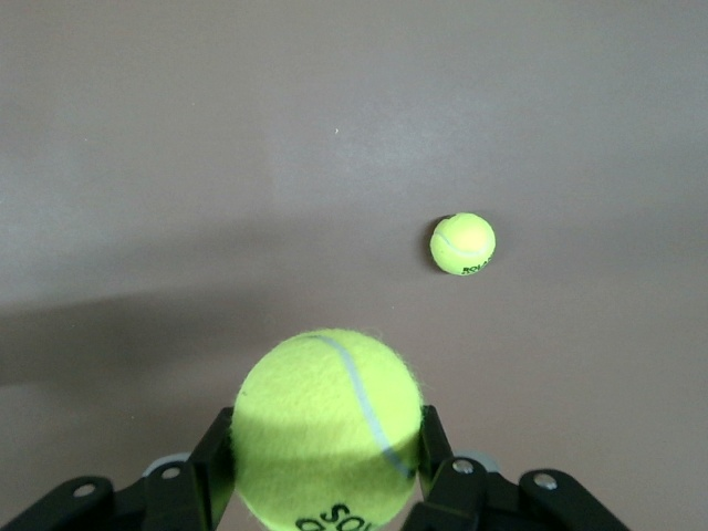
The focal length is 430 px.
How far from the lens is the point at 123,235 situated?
46.6cm

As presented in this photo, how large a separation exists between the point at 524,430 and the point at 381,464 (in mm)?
494

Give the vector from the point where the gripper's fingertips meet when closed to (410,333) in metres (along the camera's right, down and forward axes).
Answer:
(0.076, 0.020, 0.349)

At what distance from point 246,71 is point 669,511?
2.582ft

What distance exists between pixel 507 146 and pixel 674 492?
53.0cm

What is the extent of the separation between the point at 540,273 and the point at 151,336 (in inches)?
18.21

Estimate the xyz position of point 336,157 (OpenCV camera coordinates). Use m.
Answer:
(-0.022, -0.120, 0.469)

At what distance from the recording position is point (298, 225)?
1.571 ft

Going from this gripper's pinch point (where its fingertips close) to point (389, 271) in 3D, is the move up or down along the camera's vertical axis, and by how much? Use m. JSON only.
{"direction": "up", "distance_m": 0.055}

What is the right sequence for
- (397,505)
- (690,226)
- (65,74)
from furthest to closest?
1. (690,226)
2. (65,74)
3. (397,505)

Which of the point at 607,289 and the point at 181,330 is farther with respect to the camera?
the point at 607,289

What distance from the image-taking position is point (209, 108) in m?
0.45

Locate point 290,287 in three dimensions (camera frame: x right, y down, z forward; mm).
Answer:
(-76, 23, 491)

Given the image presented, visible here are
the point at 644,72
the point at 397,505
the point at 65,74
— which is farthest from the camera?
the point at 644,72

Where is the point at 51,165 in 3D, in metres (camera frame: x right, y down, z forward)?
(-0.322, -0.107, 0.447)

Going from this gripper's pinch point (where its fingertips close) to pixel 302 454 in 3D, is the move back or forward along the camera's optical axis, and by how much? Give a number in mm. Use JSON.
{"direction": "back", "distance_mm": 37}

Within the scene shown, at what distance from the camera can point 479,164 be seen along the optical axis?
0.48 metres

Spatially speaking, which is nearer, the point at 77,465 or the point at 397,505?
the point at 397,505

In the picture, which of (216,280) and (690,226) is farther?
(690,226)

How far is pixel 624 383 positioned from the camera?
54.8cm

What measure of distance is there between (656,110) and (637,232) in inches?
5.58

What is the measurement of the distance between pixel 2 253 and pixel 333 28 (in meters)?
0.43

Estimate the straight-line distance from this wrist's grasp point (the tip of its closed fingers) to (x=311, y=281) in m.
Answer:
0.33

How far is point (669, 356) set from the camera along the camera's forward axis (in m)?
0.55

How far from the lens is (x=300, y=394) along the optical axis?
0.439ft

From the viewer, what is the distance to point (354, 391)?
0.14 m

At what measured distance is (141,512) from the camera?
103 millimetres
